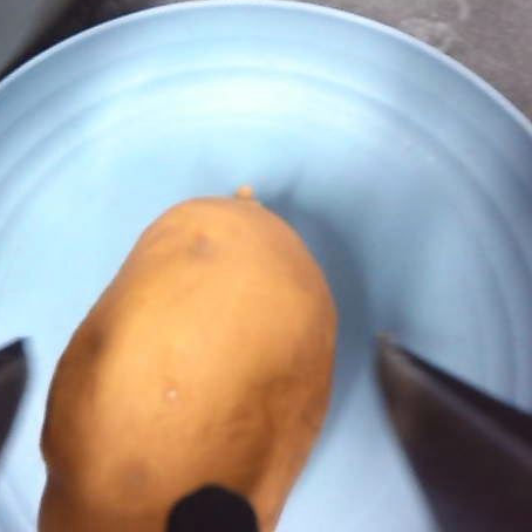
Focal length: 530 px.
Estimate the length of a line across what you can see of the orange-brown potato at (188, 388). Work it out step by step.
Actual size ~ 6.3 cm
Endpoints: (185, 493), (194, 199)
Size in pixels = sqrt((194 - 185)**2 + (493 - 199)**2) = 294 px
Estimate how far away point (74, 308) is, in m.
0.163
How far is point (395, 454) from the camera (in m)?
0.145
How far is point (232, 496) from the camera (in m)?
0.094
